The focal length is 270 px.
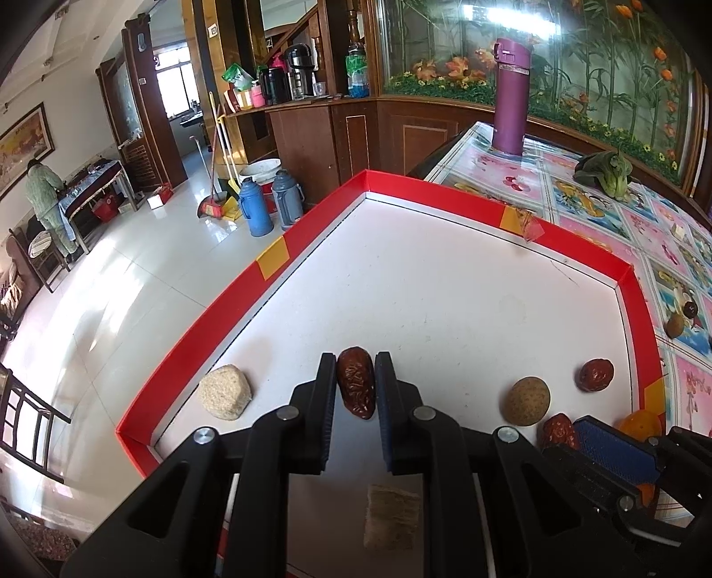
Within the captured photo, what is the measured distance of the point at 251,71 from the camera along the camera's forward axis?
1.342 meters

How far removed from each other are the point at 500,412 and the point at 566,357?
6.3 centimetres

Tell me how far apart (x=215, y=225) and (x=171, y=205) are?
107.0 centimetres

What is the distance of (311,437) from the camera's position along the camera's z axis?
0.072 meters

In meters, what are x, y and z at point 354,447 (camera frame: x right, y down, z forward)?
(0.001, 0.067, 0.105)

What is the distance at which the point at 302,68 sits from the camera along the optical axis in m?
1.219

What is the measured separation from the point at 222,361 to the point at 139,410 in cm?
5.6

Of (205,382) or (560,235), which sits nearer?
(205,382)

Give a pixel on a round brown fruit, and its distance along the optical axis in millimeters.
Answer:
[527, 400], 95 millimeters

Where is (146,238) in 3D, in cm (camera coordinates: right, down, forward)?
(-182.9, -48.7, 187.9)

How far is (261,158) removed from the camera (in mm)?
1772

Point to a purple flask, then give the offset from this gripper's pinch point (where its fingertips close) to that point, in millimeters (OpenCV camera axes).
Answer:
[512,98], offset (275, -371, 191)

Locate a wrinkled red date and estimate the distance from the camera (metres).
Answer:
[355, 387], 0.111 metres

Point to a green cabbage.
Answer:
(608, 174)

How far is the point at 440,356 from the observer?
5.28 inches

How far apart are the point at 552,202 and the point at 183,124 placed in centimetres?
452.2

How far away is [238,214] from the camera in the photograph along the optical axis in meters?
1.839

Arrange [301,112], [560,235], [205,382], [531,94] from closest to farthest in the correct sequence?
[205,382] < [560,235] < [531,94] < [301,112]

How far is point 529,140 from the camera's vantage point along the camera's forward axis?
461mm

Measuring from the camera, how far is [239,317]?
0.481ft

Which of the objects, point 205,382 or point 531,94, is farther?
point 531,94
